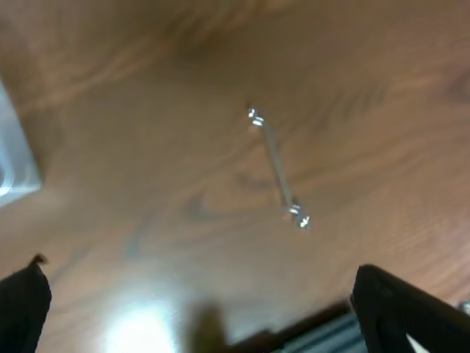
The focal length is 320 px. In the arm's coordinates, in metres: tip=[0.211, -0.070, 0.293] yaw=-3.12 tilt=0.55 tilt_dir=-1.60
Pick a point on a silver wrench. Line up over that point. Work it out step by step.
Silver wrench: pixel (277, 168)
Going straight down, the gripper lands at: (191, 230)
Gap right in the image ≈ 0.109 m
Gap up in the image ≈ 0.079 m
Image right, in the arm's axes = (cos(yaw), sin(yaw)) = (cos(-3.12), sin(-3.12)) = (-1.000, -0.022)
Image up, in the arm's axes = (-sin(yaw), cos(yaw)) = (0.022, -1.000)
Move = gap right × image right + gap up × image up = 0.109 × (-1.000, -0.022) + 0.079 × (0.022, -1.000) = (-0.107, -0.081) m
Goal = tip + move = (0.211, -0.070) + (-0.107, -0.081) = (0.104, -0.151) m
Length of the move = √((-0.107)² + (-0.081)²) = 0.134 m
Lined up before moving (within 0.02 m)? 0.134 ≥ 0.02, so no
